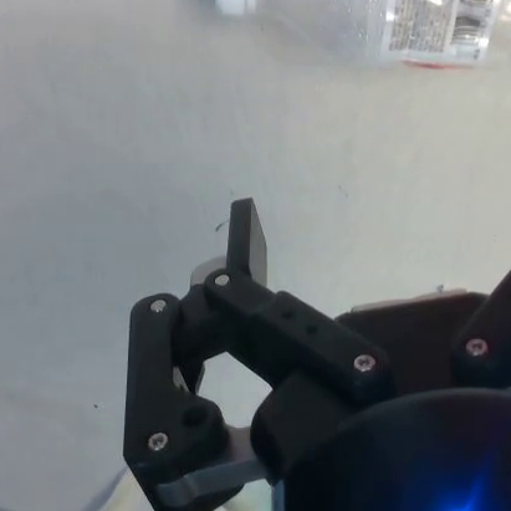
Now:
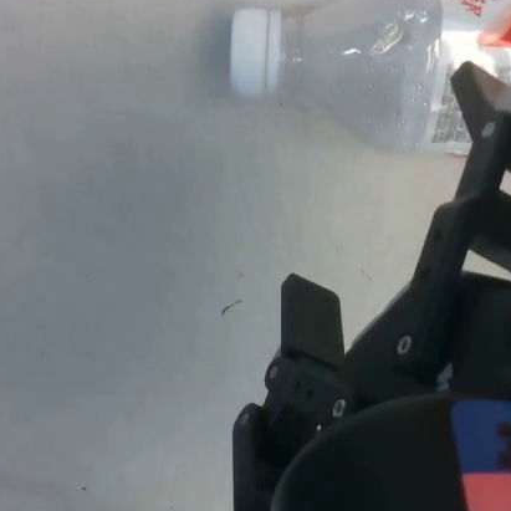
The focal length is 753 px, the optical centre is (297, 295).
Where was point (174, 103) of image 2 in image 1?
[168, 29]
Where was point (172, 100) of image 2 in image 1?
[166, 26]
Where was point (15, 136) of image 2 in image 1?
[29, 62]
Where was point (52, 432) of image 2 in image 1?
[65, 349]
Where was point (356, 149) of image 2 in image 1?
[329, 71]
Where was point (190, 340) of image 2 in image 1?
[187, 257]
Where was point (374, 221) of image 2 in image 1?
[348, 140]
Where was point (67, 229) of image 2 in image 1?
[75, 150]
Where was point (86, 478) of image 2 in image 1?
[96, 395]
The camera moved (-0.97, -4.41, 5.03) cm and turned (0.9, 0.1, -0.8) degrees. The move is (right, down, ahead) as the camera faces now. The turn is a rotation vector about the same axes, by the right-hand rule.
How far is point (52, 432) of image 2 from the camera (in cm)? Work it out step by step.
Same point in image 1: (65, 349)
Lens distortion: small
Without the rotation = (65, 349) rotated by (-0.9, -0.1, 0.8) degrees = (62, 358)
Parallax in y = 358 - 432 = -74 px
Pixels from centre = 358 - 295 = 63 px
Depth = (focal length · move down - pixels from centre · move ahead) / parallax = (753 · (-4.41) - 63 · 5.03) / (-74) = (-3320.73 - 316.89) / (-74) = -3637.62 / (-74) = 49.2 cm
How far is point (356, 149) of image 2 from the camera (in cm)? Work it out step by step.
Same point in image 1: (329, 71)
Lens distortion: small
Without the rotation = (329, 71) rotated by (-0.9, -0.1, 0.8) degrees = (331, 84)
Parallax in y = 84 - 149 = -65 px
Pixels from centre = 84 - 295 = -211 px
Depth = (focal length · move down - pixels from centre · move ahead) / parallax = (753 · (-4.41) - (-211) · 5.03) / (-65) = (-3320.73 - (-1061.33)) / (-65) = -2259.4 / (-65) = 34.8 cm
